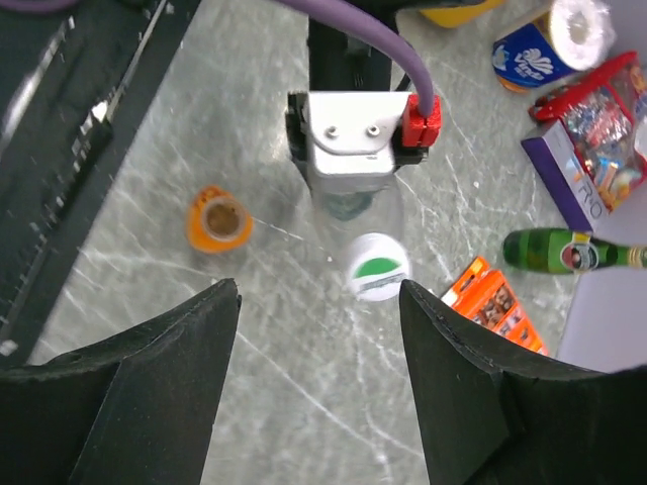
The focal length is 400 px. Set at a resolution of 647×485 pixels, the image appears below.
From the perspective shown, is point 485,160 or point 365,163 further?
point 485,160

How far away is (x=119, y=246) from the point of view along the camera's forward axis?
1.345 ft

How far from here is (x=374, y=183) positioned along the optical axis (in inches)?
8.07

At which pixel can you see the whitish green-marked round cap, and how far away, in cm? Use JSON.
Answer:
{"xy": [376, 269], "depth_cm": 19.4}

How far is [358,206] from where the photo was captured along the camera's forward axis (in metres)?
0.228

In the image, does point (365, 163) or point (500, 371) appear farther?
point (365, 163)

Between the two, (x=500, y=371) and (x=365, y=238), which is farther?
(x=365, y=238)

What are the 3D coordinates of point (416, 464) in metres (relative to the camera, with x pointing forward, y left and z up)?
(0.559, -0.120, -0.318)

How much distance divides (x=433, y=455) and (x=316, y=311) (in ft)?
1.309

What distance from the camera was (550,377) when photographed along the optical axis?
0.198 ft

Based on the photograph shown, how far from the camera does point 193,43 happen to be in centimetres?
43.5

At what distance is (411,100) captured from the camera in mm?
179

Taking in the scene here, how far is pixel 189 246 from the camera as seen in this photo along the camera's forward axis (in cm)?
43.7

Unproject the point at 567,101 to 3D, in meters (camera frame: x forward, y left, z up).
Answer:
(0.607, -0.364, 0.214)

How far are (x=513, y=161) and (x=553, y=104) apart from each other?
0.107 meters

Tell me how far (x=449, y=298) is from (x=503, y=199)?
0.183 metres

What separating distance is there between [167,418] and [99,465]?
0.021 meters

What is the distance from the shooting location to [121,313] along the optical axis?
0.412m

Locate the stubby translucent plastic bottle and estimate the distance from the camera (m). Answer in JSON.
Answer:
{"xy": [349, 217], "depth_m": 0.232}
